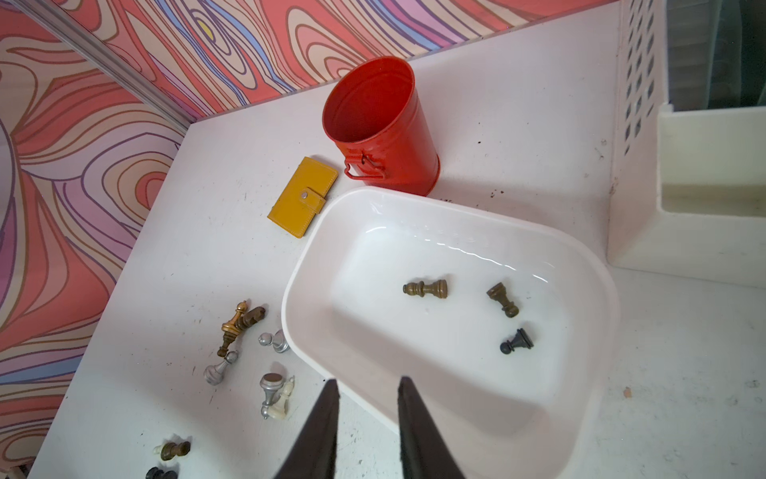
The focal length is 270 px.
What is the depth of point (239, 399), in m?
0.331
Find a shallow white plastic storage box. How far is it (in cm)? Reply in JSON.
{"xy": [311, 269], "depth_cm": 29.3}
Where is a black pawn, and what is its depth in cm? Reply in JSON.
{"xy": [517, 340], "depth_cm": 22.5}
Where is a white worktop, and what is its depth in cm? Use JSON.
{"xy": [208, 232], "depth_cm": 48.7}
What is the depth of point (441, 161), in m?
0.331
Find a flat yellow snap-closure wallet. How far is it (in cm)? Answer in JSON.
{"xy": [302, 197], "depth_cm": 38.5}
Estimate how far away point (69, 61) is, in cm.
52.7
